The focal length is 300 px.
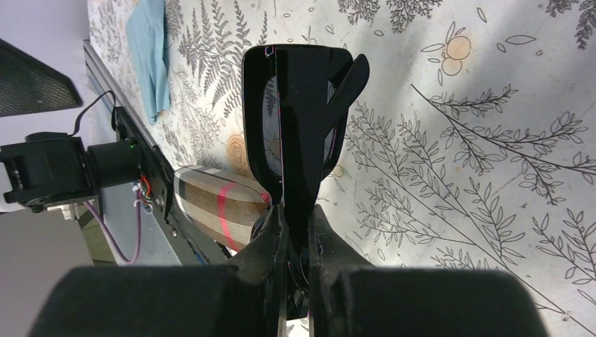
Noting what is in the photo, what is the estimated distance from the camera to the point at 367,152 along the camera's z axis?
0.175 m

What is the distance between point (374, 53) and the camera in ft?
0.519

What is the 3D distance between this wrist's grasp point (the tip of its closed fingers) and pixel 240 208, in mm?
84

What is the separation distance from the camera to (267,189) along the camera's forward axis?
0.132m

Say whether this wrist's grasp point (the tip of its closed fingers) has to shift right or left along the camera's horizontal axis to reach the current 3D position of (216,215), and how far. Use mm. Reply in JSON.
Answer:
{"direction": "left", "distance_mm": 67}

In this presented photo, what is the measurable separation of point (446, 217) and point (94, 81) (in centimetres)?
67.3

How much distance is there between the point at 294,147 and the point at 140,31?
350mm

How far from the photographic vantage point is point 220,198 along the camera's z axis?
0.236 metres

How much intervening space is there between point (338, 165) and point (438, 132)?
0.066 metres

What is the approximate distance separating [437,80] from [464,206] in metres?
0.060

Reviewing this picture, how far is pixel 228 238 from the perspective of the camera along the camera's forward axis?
9.69 inches

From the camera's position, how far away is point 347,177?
19.0cm

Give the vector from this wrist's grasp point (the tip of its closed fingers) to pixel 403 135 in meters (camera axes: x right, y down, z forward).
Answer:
(0.054, -0.037, 0.008)

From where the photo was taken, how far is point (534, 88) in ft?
0.377

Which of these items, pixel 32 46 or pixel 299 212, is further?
pixel 32 46

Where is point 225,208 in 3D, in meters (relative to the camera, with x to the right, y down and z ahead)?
(-0.057, 0.028, 0.232)

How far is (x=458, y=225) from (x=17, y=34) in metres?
0.713

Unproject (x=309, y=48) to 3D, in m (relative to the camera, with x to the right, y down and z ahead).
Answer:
(0.003, -0.045, 0.110)

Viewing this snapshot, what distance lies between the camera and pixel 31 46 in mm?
532

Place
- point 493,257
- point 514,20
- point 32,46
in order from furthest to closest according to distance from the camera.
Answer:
point 32,46 → point 493,257 → point 514,20

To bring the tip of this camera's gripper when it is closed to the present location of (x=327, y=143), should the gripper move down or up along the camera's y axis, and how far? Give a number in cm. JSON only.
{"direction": "up", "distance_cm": 3.0}

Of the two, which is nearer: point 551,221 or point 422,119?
point 551,221

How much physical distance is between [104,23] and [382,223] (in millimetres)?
522

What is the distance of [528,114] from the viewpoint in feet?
0.387

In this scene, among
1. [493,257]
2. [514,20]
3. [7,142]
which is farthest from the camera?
[7,142]

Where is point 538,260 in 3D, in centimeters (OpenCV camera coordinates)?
(10.0, 3.7, 12.6)
